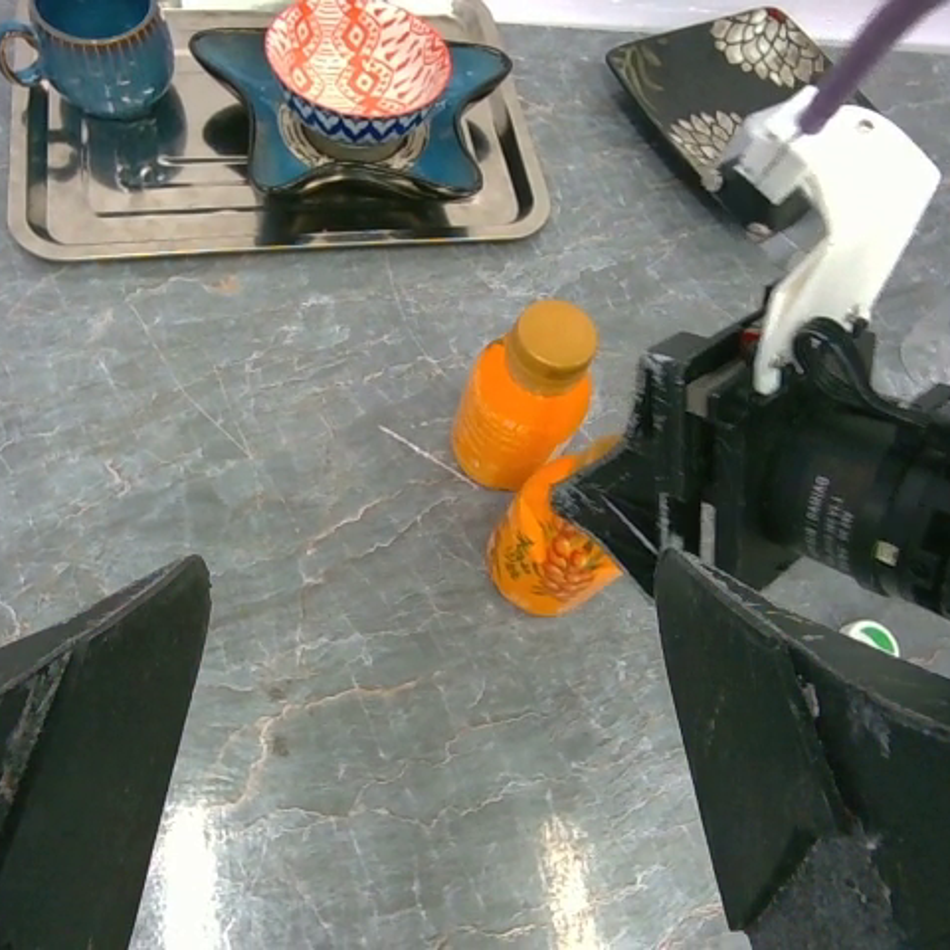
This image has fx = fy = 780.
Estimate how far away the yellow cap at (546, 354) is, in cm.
37.3
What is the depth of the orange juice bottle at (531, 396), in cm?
39.3
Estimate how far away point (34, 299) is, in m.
0.459
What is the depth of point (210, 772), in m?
0.367
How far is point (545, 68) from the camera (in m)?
0.614
